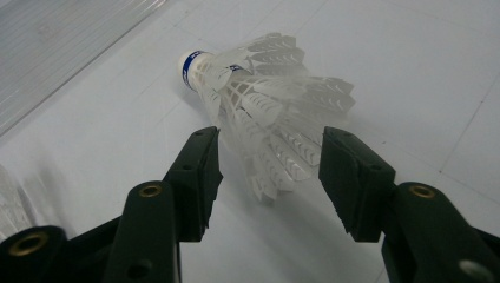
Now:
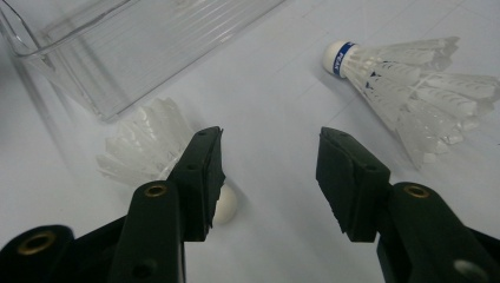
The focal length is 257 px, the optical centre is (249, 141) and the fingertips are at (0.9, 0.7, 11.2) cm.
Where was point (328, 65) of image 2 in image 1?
[183, 80]
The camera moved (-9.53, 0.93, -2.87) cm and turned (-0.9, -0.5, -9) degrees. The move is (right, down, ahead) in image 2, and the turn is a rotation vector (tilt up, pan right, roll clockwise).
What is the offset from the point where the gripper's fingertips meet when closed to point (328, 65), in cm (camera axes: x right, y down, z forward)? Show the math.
In image 1: (183, 80)
Lens distortion: small
Corrected for the turn = (183, 80) rotated by (0.9, 0.5, 9) degrees = (196, 66)
Parallax in x = 196 - 328 = -132 px
Pixels from centre = 196 - 249 = -53 px
Depth = (focal length * move right - pixels from centre * move ahead) / parallax = (257 * (-9.53) - (-53) * (-2.87)) / (-132) = (-2449.21 - 152.11) / (-132) = -2601.32 / (-132) = 19.7 cm
Right of the camera = (x - centre x) * depth / focal length = (328 - 249) * 19.7 / 257 = 6.1 cm
Down from the camera = (y - centre y) * depth / focal length = (65 - 141) * 19.7 / 257 = -5.8 cm
Offset = (right, down, depth) - fingertips = (6.1, -5.8, 19.7) - (0.9, 0.7, 11.2) = (5.2, -6.5, 8.5) cm
Would closing now pinch that exact spot? no
